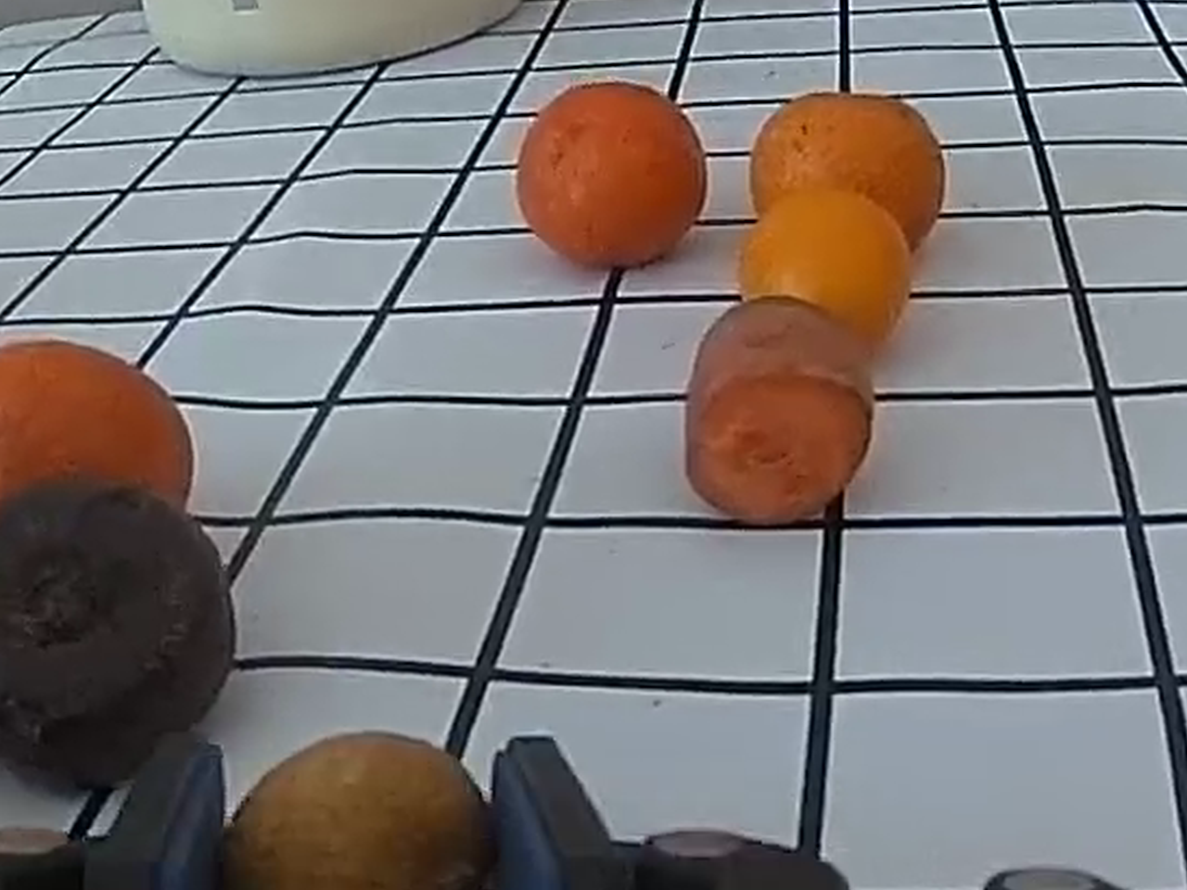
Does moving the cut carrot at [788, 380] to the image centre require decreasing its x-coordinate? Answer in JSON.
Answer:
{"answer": "yes"}
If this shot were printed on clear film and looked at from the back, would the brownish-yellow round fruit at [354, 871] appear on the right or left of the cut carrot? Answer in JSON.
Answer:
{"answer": "right"}
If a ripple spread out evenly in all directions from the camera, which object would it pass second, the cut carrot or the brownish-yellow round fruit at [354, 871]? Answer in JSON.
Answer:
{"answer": "the cut carrot"}
